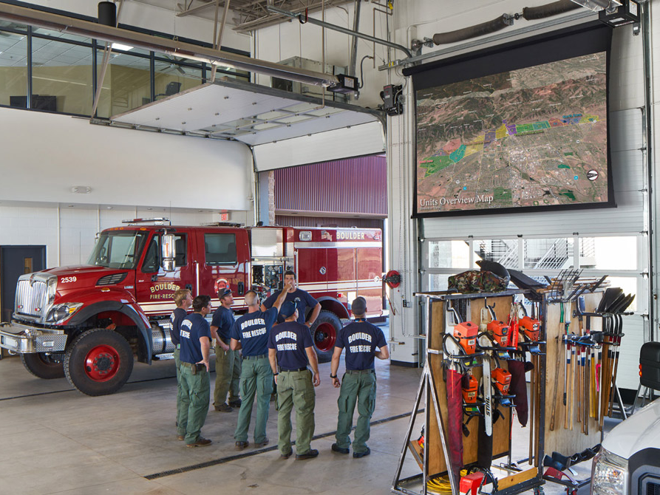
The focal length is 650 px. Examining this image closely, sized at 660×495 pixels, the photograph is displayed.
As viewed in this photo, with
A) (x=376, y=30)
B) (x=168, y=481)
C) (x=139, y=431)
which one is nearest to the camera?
(x=168, y=481)

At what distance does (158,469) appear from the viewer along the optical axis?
6.45m

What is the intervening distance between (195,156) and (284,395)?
933cm

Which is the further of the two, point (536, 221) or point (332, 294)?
point (332, 294)

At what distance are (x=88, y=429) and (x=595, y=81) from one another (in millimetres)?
8214

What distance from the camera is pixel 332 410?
884 centimetres

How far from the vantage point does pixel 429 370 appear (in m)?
5.25

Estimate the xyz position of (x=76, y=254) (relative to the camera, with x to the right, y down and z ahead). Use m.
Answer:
(-5.45, 0.15, 13.95)

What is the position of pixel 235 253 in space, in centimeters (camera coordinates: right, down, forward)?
(-169, 10, 1164)

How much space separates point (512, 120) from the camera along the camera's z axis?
1022 cm

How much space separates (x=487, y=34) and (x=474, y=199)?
2.68 m

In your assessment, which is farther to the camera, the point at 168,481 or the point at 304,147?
the point at 304,147

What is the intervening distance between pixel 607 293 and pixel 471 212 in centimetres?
439

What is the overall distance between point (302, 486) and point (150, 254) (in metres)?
5.82

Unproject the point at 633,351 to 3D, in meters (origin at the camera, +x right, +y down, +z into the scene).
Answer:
(4.25, 1.45, 9.17)

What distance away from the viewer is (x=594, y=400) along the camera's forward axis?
6.33m

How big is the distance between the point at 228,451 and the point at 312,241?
251 inches

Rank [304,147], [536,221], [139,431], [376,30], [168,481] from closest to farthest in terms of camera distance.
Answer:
[168,481], [139,431], [536,221], [376,30], [304,147]

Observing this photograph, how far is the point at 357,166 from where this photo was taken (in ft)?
74.0

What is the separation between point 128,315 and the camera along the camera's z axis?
10163 millimetres

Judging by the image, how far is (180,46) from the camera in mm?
8756

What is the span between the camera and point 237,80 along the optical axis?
10505mm
